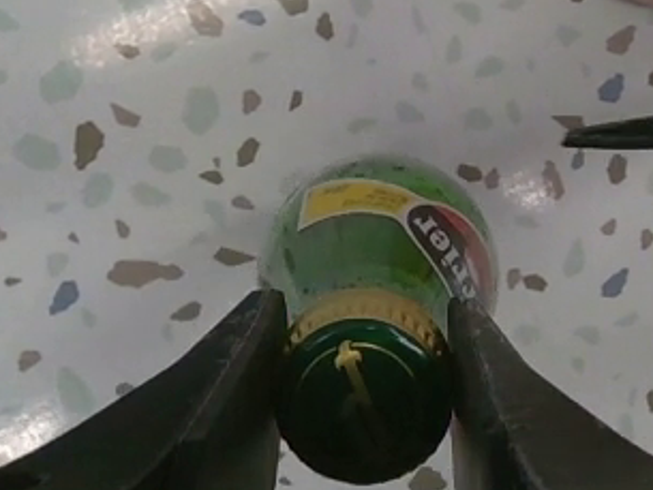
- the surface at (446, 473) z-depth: 0.42 metres
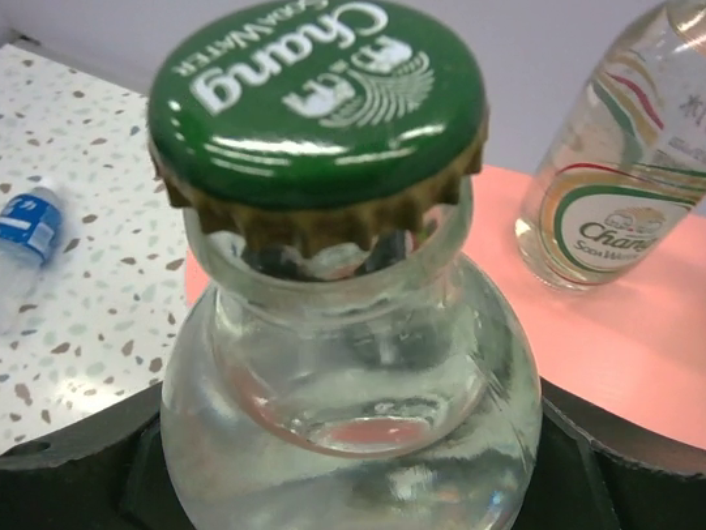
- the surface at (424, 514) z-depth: 0.08 metres
